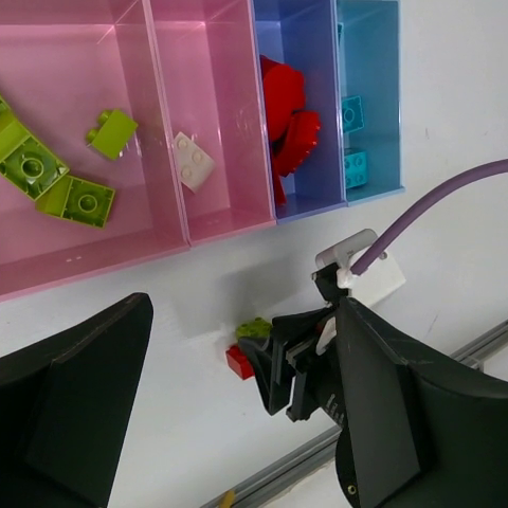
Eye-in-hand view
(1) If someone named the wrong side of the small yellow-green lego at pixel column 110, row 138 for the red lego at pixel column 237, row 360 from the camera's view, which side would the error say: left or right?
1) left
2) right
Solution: 1)
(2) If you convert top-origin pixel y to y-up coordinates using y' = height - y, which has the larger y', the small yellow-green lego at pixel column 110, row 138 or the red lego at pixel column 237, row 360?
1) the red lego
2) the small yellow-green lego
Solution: 2)
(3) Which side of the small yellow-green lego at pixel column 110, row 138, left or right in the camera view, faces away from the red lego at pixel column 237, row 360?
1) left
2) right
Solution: 1)
